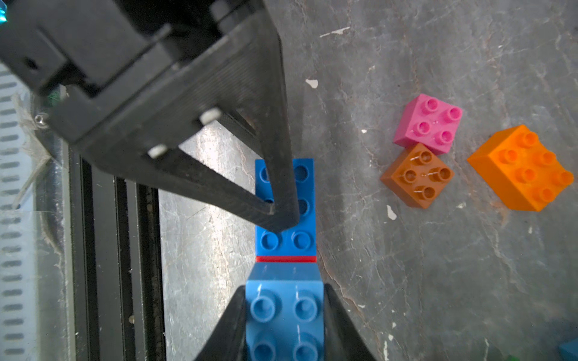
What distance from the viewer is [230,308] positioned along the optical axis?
77 millimetres

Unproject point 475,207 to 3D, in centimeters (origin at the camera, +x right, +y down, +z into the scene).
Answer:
(14.9, 2.0, 15.7)

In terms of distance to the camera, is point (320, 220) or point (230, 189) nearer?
point (230, 189)

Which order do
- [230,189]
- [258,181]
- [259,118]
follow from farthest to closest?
[258,181] > [230,189] > [259,118]

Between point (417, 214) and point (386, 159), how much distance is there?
4.6 centimetres

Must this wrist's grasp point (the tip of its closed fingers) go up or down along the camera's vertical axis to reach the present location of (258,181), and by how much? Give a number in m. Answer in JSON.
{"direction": "up", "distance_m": 0.050}

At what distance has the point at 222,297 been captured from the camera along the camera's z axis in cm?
16.2

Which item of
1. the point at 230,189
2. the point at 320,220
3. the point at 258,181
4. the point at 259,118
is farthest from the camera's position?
the point at 320,220

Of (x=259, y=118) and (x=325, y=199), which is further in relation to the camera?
(x=325, y=199)

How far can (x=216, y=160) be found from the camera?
0.168 m

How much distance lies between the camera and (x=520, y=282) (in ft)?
0.501

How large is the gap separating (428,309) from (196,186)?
0.613 feet

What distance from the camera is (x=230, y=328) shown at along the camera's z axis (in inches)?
2.67

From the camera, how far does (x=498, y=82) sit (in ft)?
0.528

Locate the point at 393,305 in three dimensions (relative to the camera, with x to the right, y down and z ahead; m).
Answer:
(0.085, 0.091, 0.156)

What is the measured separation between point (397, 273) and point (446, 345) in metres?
0.060

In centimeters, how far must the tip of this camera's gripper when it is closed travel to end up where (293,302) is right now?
1.7

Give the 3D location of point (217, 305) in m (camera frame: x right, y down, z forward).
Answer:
(-0.052, 0.094, 0.162)

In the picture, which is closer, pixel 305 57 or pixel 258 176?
pixel 258 176

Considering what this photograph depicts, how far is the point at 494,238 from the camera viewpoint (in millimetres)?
155

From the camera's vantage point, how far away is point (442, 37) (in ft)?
0.540

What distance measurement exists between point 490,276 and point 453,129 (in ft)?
0.359

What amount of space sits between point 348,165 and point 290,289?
0.109 metres

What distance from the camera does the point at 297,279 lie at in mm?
82

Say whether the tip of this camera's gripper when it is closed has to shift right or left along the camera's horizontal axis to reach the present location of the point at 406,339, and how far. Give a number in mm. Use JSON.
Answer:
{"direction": "right", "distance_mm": 93}

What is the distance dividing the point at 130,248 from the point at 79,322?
6.7cm

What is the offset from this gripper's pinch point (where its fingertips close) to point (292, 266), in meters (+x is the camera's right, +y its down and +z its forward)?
(0.004, -0.013, -0.001)
